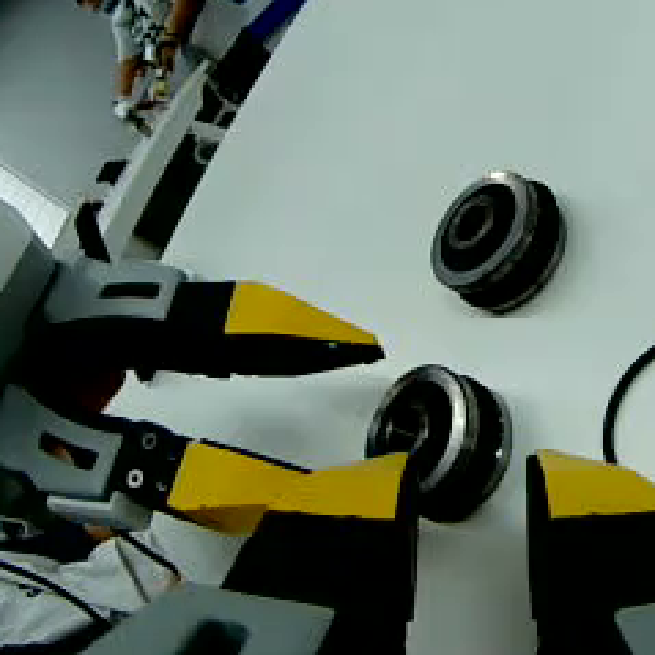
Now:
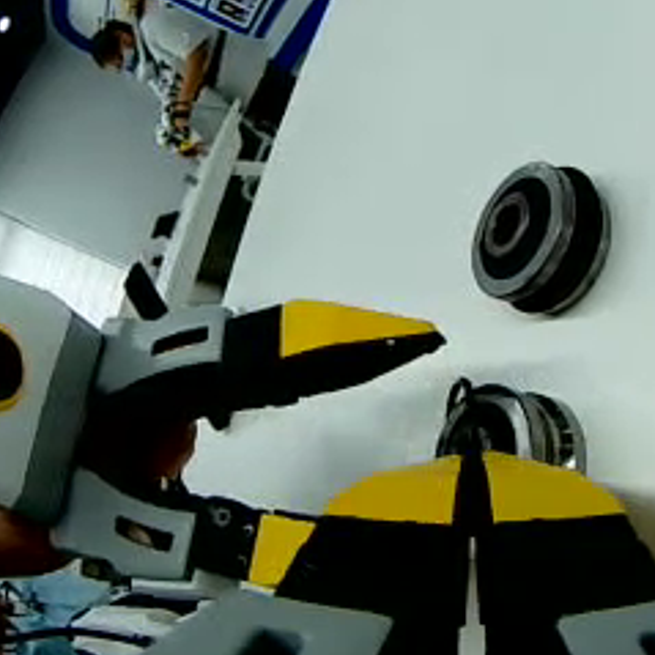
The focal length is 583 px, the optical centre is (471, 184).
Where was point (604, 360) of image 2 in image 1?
[542, 358]
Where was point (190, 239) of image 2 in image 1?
[134, 191]
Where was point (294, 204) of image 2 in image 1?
[252, 174]
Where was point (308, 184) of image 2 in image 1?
[268, 158]
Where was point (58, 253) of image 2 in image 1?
[2, 179]
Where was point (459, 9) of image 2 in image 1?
[451, 16]
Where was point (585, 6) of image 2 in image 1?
[574, 37]
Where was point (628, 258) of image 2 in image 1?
[579, 270]
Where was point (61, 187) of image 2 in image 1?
[16, 115]
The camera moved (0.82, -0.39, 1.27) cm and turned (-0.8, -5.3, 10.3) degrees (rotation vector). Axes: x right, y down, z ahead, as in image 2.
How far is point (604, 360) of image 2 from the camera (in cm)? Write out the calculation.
Match in image 1: (542, 358)
Lens distortion: too large to triangulate
Depth: about 13.9 cm
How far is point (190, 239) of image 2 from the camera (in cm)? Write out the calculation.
Match in image 1: (134, 191)
Lens distortion: too large to triangulate
Depth: about 183.5 cm
